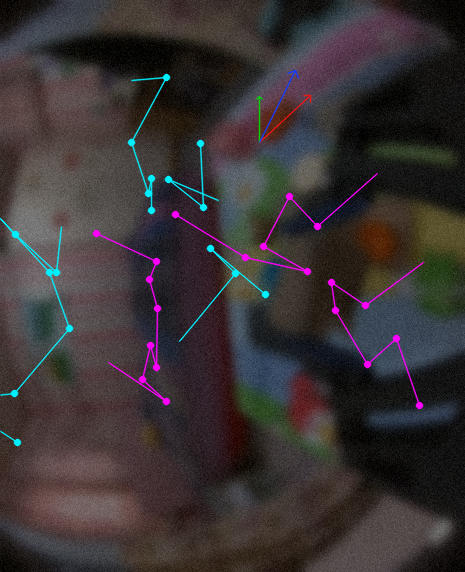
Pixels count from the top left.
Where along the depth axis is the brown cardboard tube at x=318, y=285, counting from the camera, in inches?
about 4.1 inches
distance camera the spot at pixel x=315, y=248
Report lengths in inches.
about 4.1 inches
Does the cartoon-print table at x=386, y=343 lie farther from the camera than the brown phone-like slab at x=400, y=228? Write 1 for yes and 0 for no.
1
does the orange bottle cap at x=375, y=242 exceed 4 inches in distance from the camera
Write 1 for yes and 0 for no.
1
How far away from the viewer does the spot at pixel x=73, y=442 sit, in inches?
about 65.4 inches
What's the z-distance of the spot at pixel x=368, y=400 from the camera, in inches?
about 1.9 inches
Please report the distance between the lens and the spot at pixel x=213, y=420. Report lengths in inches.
about 44.7 inches
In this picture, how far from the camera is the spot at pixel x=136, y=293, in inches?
about 77.4 inches
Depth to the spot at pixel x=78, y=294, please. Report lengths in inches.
about 96.6 inches
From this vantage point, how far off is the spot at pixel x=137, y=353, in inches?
about 110.9 inches
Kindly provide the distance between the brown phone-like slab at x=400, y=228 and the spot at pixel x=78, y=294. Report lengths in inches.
about 123.5 inches
